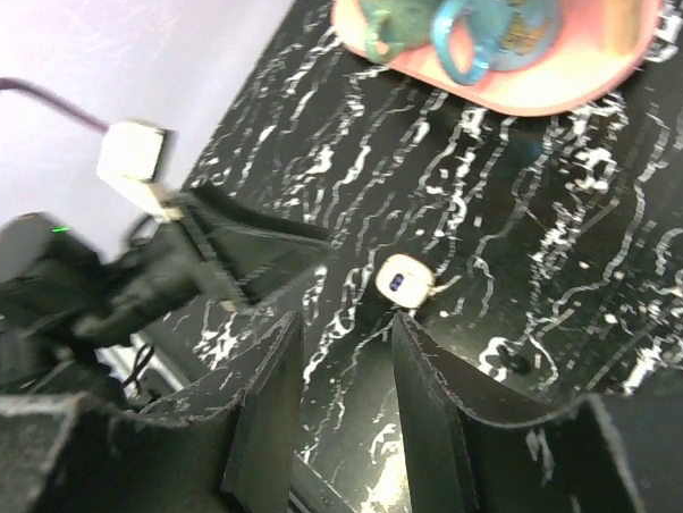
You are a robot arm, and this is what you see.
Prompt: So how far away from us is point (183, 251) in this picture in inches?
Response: 12.7 inches

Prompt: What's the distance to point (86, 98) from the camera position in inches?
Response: 23.5 inches

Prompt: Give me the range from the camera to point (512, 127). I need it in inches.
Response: 17.4 inches

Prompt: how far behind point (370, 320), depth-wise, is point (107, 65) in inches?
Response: 5.9 inches

